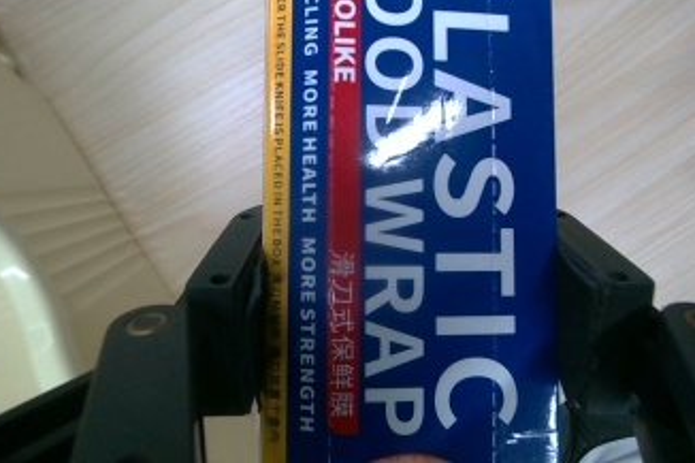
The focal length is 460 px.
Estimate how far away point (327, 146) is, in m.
0.085
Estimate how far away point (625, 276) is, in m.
0.075
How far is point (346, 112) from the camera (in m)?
0.086
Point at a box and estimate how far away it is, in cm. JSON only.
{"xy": [408, 199], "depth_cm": 8.5}
